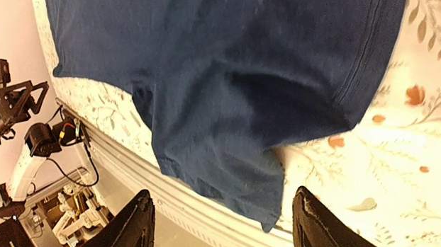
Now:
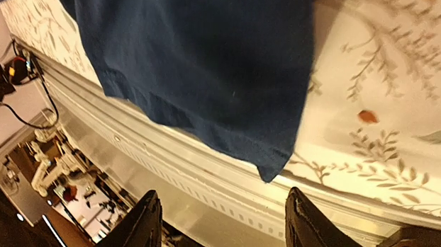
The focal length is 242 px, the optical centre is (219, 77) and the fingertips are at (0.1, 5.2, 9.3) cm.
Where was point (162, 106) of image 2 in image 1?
[204, 186]
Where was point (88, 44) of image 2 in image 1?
[156, 142]
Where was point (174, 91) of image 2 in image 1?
[216, 181]
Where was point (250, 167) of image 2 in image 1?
[256, 224]
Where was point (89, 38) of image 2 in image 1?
[158, 140]
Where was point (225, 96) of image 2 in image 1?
[242, 186]
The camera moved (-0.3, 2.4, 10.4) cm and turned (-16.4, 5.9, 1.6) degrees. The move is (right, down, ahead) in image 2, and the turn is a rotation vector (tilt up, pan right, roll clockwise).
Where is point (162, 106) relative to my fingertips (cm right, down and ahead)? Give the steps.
Match in image 1: (204, 186)
Lens distortion: small
With the camera's turn undone = (204, 186) rotated by (16.4, -5.9, -1.6) degrees = (183, 112)
Shift in x = 183 - 162 = 21 px
Pixels from centre = 183 - 219 = -36 px
Depth = (focal length * move right - pixels from centre * move ahead) / shift = (242 * (-0.3) - (-36) * 10.4) / 21 = (-72.6 - (-374.4)) / 21 = 301.8 / 21 = 14.4 cm
Right of the camera ≈ -3.5 cm
Down from the camera ≈ 1.8 cm
Offset = (right, down, depth) - fingertips = (-3.5, 1.8, 14.4) - (0.1, 5.2, 9.3) = (-3.6, -3.4, 5.1) cm
Is that point where the fingertips would close? no
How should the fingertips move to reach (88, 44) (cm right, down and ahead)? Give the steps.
Match in image 1: (156, 142)
Lens distortion: too large to triangulate
Estimated depth ≈ 15.1 cm
Right of the camera ≈ -9.1 cm
Down from the camera ≈ -2.3 cm
Offset = (right, down, depth) - fingertips = (-9.1, -2.3, 15.1) - (0.1, 5.2, 9.3) = (-9.2, -7.5, 5.8) cm
Is that point where the fingertips would close? no
